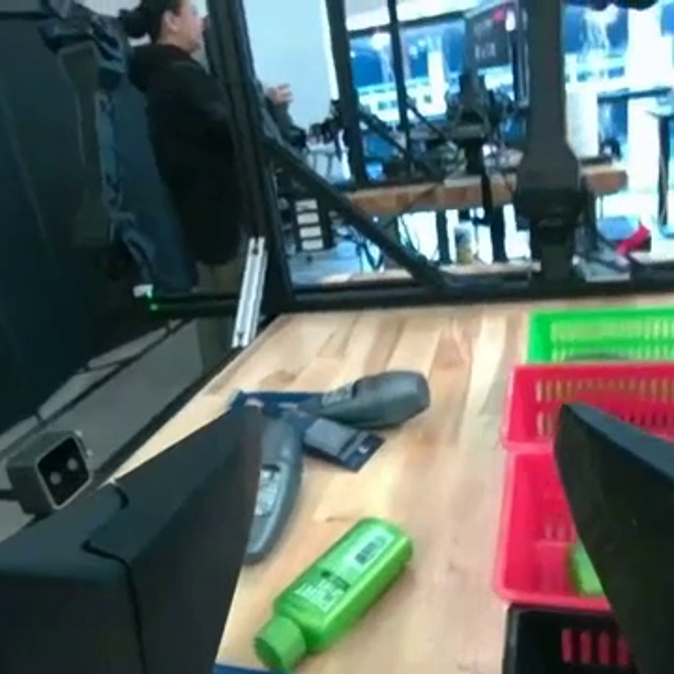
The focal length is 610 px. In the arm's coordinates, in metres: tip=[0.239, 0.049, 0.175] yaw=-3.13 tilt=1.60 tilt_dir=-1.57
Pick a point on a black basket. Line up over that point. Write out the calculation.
Black basket: pixel (560, 643)
Spot straight below the gripper: below the image
Gap right in the image ≈ 0.043 m
Gap up in the image ≈ 0.091 m
Image right, in the arm's axes = (cos(yaw), sin(yaw)) = (cos(-3.13), sin(-3.13)) = (-1.000, -0.012)
Image up, in the arm's axes = (-sin(yaw), cos(yaw)) = (0.012, -1.000)
Move = gap right × image right + gap up × image up = 0.043 × (-1.000, -0.012) + 0.091 × (0.012, -1.000) = (-0.042, -0.092) m
New position = tip + move = (0.239, 0.049) + (-0.042, -0.092) = (0.197, -0.043) m
Distance to move = √((-0.042)² + (-0.092)²) = 0.101 m
Lined up before moving (within 0.02 m)? 0.101 ≥ 0.02, so no
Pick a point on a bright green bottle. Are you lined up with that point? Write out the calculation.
Bright green bottle: pixel (339, 586)
Spot straight below the gripper: below the image
Gap right in the image ≈ -0.051 m
Gap up in the image ≈ 0.156 m
Image right, in the arm's axes = (cos(yaw), sin(yaw)) = (cos(-3.13), sin(-3.13)) = (-1.000, -0.012)
Image up, in the arm's axes = (-sin(yaw), cos(yaw)) = (0.012, -1.000)
Move = gap right × image right + gap up × image up = -0.051 × (-1.000, -0.012) + 0.156 × (0.012, -1.000) = (0.053, -0.155) m
New position = tip + move = (0.239, 0.049) + (0.053, -0.155) = (0.292, -0.106) m
Distance to move = √(0.053² + (-0.155)²) = 0.164 m
Lined up (within 0.02 m)? 0.164 ≥ 0.02, so no
